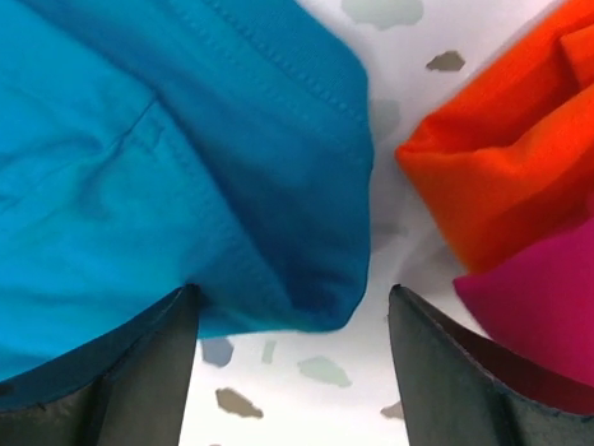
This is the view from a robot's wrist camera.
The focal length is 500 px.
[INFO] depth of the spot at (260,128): 136 mm
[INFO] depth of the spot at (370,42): 125 mm
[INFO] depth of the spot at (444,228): 124 mm
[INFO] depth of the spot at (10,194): 149 mm
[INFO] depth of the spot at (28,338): 169 mm
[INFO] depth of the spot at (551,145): 103 mm
